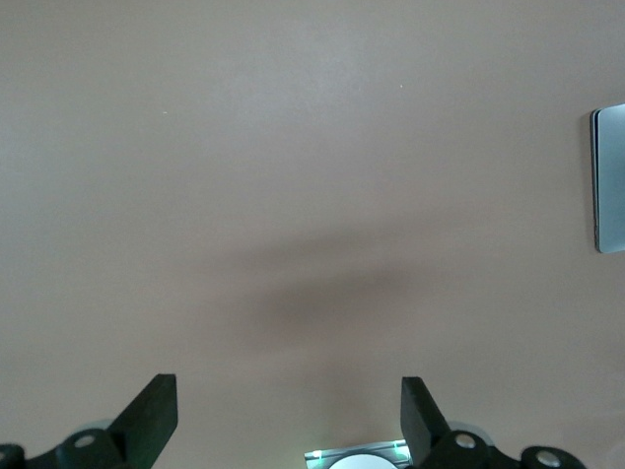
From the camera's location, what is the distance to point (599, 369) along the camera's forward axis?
0.607 meters

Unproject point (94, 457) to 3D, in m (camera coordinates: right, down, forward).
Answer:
(-0.055, 0.057, 0.096)

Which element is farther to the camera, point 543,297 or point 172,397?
point 543,297

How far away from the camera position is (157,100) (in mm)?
529

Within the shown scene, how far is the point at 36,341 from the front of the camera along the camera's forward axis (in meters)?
0.615

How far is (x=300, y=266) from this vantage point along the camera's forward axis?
578 millimetres

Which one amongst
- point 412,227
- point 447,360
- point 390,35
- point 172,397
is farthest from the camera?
point 447,360

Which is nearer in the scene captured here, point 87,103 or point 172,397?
point 172,397

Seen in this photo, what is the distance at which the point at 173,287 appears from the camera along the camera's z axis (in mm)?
590

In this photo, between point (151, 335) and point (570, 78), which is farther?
point (151, 335)

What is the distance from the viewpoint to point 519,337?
23.50 inches

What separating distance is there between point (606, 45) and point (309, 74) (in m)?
0.396

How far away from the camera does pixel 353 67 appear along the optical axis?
515 millimetres

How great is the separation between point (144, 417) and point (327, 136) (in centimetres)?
46.5

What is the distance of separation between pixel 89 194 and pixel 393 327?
50.2cm

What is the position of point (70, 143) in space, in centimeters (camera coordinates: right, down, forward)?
(-34.5, -13.0, 54.4)

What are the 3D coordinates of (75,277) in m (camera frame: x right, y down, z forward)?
(-0.368, 0.067, 0.590)

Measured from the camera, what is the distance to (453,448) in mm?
100

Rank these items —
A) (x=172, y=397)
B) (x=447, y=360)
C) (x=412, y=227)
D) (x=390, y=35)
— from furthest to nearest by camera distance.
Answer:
(x=447, y=360) > (x=412, y=227) > (x=390, y=35) > (x=172, y=397)

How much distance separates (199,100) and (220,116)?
0.035 meters

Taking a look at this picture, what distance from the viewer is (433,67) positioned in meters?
0.513

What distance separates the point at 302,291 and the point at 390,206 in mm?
185

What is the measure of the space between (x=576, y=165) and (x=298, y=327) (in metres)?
0.472
